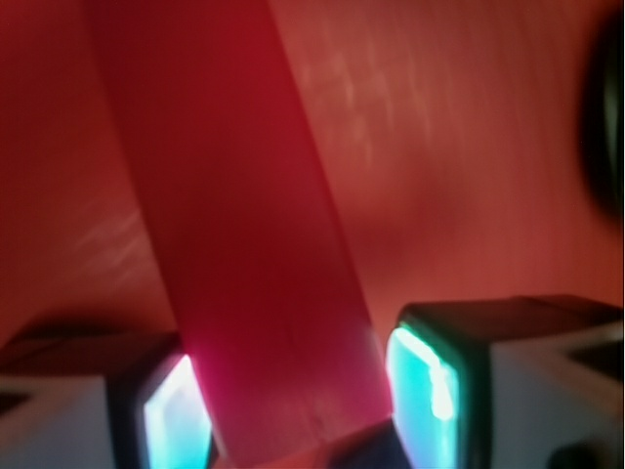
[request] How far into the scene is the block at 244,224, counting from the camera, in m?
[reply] 0.071 m
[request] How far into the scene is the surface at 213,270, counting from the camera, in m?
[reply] 0.071 m
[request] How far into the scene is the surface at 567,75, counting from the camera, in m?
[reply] 0.080 m
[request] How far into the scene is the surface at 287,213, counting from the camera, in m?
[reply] 0.071 m
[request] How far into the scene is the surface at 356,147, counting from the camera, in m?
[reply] 0.086 m
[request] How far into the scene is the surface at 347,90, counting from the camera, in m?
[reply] 0.080 m
